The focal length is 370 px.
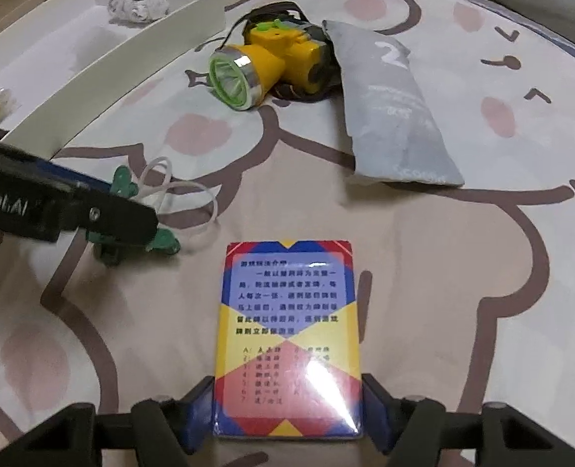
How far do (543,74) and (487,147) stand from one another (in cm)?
13.1

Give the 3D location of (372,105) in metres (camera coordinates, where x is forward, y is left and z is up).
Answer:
(0.200, -0.047, 0.074)

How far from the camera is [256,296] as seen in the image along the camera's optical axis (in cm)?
14.5

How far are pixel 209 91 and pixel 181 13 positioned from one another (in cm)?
9.7

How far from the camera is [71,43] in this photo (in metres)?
0.360

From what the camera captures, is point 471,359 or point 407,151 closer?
point 471,359

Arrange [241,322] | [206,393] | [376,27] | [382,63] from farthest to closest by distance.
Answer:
[376,27]
[382,63]
[241,322]
[206,393]

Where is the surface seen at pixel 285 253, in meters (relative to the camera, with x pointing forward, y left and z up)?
(0.155, 0.001, -0.008)

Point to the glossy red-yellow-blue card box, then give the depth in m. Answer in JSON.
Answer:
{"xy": [289, 338], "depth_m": 0.135}

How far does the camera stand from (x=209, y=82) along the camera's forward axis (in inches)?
11.16

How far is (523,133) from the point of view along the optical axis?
23.2cm

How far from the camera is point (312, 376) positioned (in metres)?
0.126

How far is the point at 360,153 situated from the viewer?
0.626ft

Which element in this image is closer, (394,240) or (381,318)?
(381,318)

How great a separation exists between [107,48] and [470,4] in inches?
14.92

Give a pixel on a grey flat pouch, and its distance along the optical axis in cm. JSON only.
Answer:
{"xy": [392, 105], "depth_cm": 20.0}

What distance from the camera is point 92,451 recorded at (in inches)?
2.34

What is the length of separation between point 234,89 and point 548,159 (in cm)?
23.0

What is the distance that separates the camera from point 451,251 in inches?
7.18
